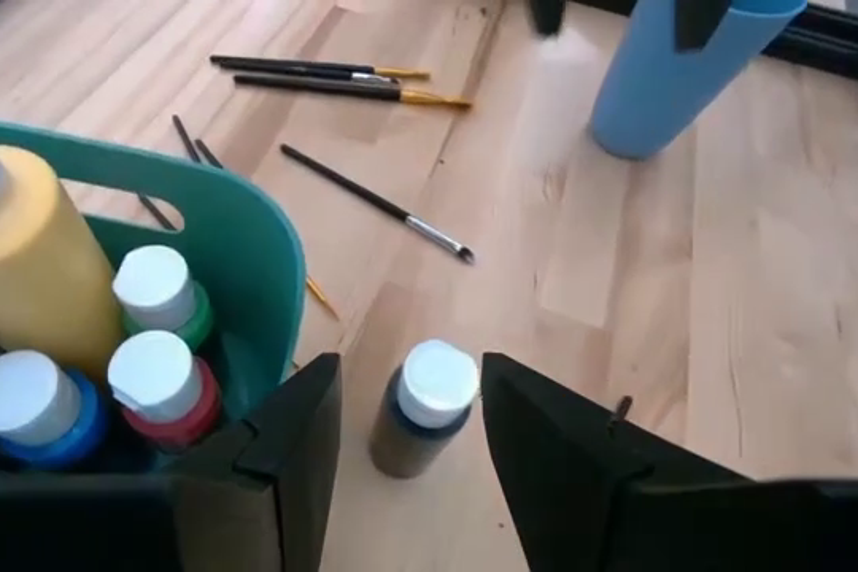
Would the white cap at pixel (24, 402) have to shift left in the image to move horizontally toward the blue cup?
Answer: no
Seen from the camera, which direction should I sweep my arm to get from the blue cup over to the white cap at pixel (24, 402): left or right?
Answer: left
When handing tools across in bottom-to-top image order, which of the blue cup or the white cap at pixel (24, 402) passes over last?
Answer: the blue cup
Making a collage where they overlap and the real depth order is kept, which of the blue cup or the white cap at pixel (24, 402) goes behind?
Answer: the blue cup
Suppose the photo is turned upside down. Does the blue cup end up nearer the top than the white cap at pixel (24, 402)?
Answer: no
